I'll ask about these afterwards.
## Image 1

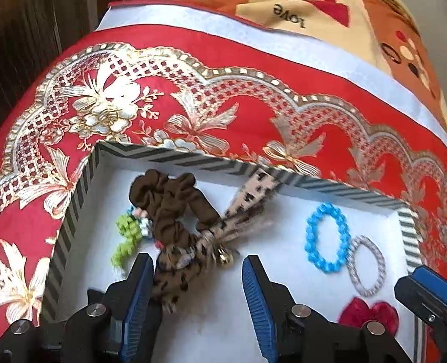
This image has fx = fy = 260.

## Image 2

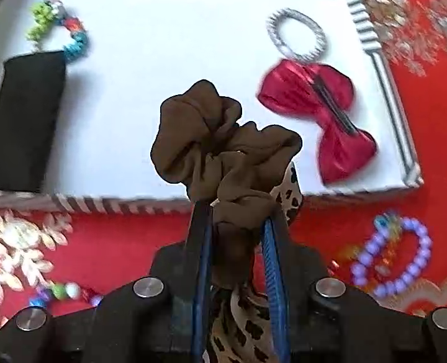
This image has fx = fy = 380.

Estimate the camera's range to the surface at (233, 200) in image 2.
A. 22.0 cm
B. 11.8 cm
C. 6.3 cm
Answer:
B
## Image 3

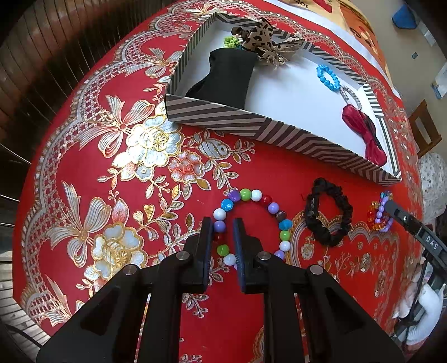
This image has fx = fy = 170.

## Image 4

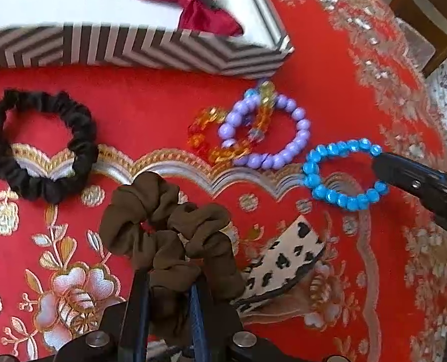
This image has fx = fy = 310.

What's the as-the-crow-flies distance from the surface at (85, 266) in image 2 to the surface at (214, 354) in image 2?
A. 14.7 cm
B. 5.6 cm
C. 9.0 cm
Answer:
A
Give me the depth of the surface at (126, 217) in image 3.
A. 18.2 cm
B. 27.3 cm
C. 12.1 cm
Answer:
C
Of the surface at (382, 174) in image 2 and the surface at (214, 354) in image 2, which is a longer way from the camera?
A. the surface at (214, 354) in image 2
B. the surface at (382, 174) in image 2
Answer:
B
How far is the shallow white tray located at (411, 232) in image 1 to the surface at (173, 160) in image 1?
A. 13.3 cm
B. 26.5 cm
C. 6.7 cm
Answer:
B
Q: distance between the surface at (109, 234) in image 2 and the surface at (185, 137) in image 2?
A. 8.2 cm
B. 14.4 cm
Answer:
B
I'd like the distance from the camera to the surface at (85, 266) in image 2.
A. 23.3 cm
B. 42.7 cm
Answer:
A
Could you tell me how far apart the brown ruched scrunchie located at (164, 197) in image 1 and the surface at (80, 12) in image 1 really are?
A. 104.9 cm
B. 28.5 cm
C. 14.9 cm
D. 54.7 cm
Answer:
D
